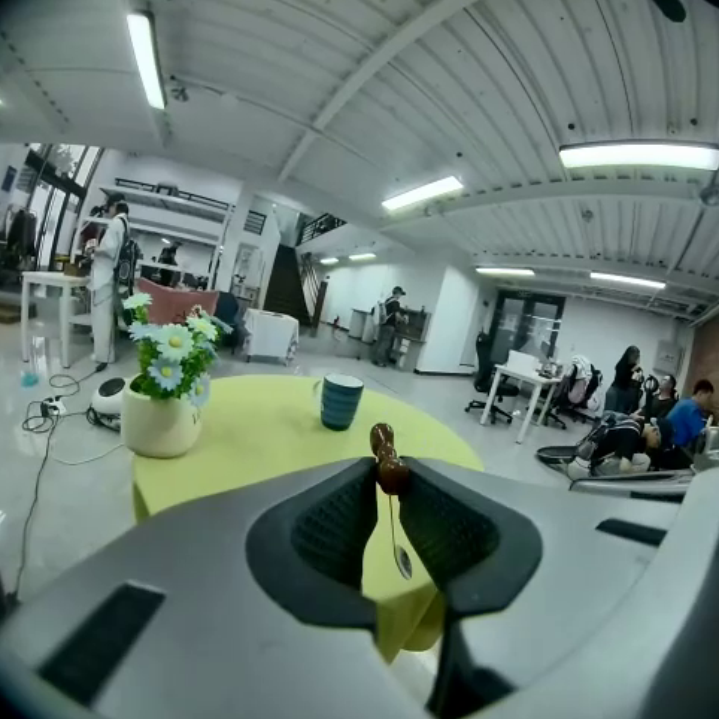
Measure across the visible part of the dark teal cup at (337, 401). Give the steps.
Actual size ≈ 6.7 cm
Edges: (322, 398), (357, 406)
Apparent size = √((357 - 322)² + (406 - 398)²) = 36 px
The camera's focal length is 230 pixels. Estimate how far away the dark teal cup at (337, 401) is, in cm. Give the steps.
Depth = focal length · actual size / apparent size = 230 · 6.7 / 36 = 42.8 cm
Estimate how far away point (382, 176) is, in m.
2.963
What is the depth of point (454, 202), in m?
3.091
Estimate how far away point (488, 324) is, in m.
5.677
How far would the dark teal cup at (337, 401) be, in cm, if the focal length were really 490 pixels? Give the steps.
Depth = focal length · actual size / apparent size = 490 · 6.7 / 36 = 91.2 cm
